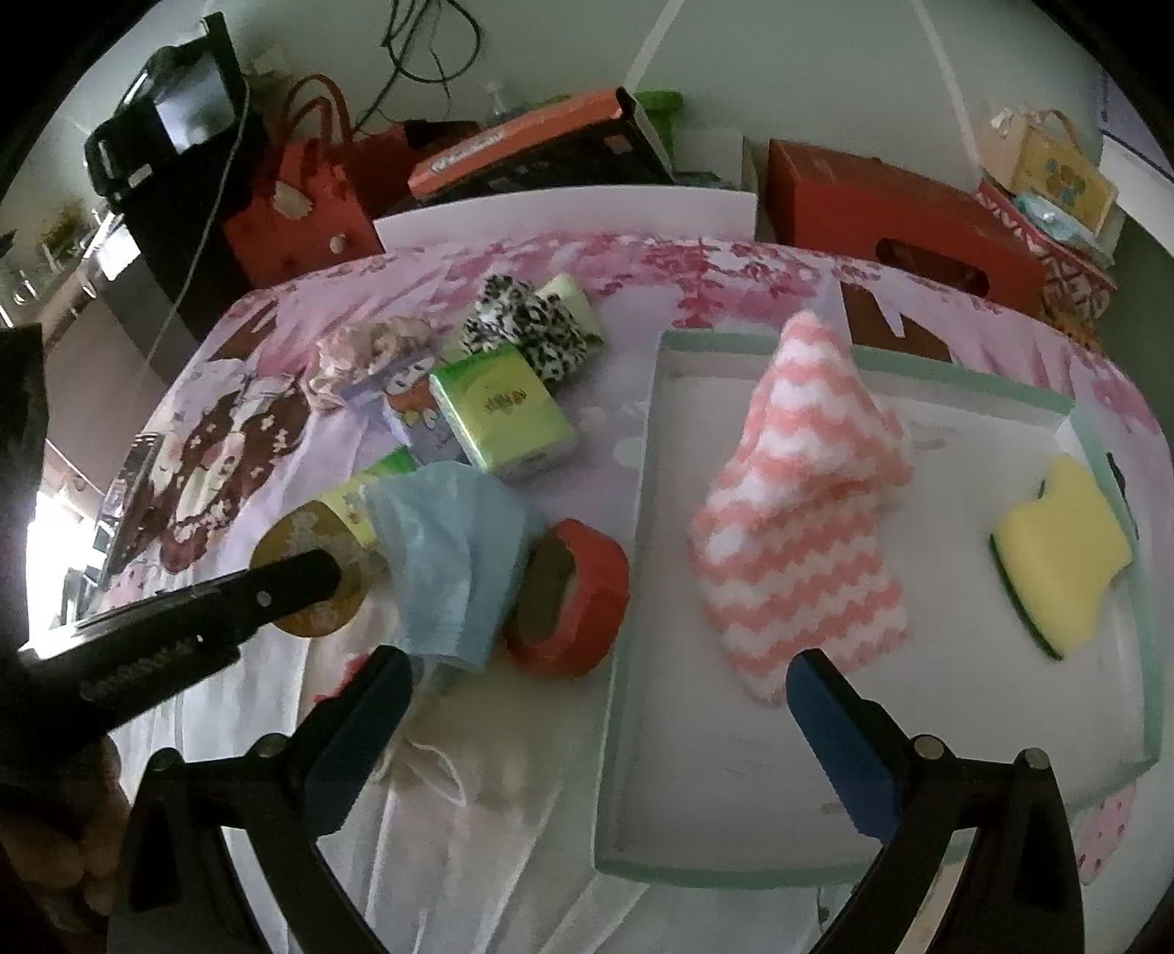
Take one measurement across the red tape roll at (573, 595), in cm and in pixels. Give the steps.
Actual size ≈ 5.2 cm
Edges: (544, 676), (596, 530)
Apparent size = √((596 − 544)² + (676 − 530)²) = 155 px
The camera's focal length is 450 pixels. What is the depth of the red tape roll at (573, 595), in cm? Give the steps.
Depth = focal length × actual size ÷ apparent size = 450 × 5.2 ÷ 155 = 15.1 cm
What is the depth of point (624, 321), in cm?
26.6
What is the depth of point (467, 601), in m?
0.142
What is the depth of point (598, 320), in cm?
27.0
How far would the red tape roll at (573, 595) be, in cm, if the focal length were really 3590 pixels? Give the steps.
Depth = focal length × actual size ÷ apparent size = 3590 × 5.2 ÷ 155 = 120.4 cm
